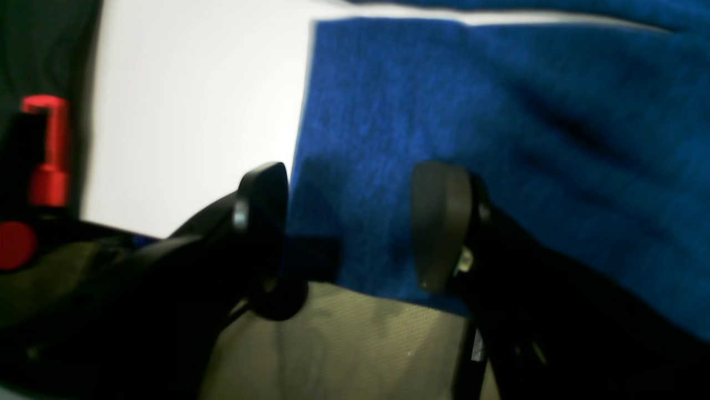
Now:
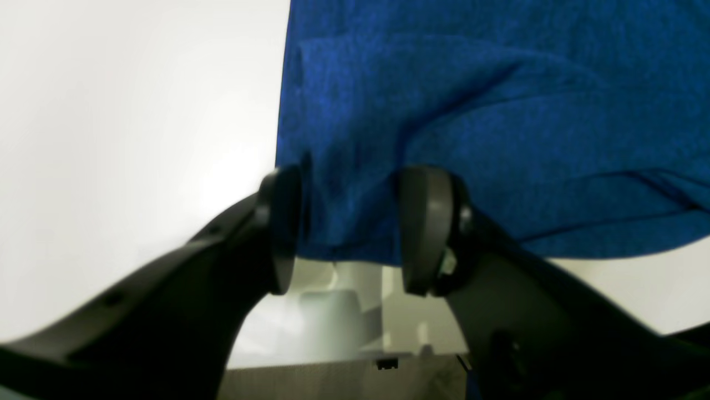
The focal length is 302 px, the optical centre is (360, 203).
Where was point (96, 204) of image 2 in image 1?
[263, 88]
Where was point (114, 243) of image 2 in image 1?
[270, 127]
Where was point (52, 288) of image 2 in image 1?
[213, 162]
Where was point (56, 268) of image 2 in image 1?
[220, 144]
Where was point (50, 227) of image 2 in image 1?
[224, 105]
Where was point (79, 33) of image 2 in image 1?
out of view
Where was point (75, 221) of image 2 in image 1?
[244, 103]
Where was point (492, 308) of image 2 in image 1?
on the gripper
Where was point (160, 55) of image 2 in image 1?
out of view
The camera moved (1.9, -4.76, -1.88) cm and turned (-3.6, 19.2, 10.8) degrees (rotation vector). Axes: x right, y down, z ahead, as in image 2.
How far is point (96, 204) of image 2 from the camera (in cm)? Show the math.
Same point in image 1: (263, 88)
Lens distortion: small
Without the rotation = (263, 88) rotated by (3.6, -19.2, -10.8) degrees = (99, 75)
Parallax in y = 75 - 204 = -129 px
Pixels from centre = 75 - 203 = -128 px
Depth = (focal length * move down - pixels from centre * move ahead) / parallax = (302 * (-4.76) - (-128) * (-1.88)) / (-129) = (-1437.52 - 240.64) / (-129) = -1678.16 / (-129) = 13.0 cm
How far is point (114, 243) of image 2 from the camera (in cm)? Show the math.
Same point in image 1: (270, 127)
Lens distortion: small
Without the rotation = (270, 127) rotated by (3.6, -19.2, -10.8) degrees = (121, 123)
Parallax in y = 123 - 243 = -120 px
Pixels from centre = 123 - 203 = -80 px
Depth = (focal length * move down - pixels from centre * move ahead) / parallax = (302 * (-4.76) - (-80) * (-1.88)) / (-120) = (-1437.52 - 150.4) / (-120) = -1587.92 / (-120) = 13.2 cm
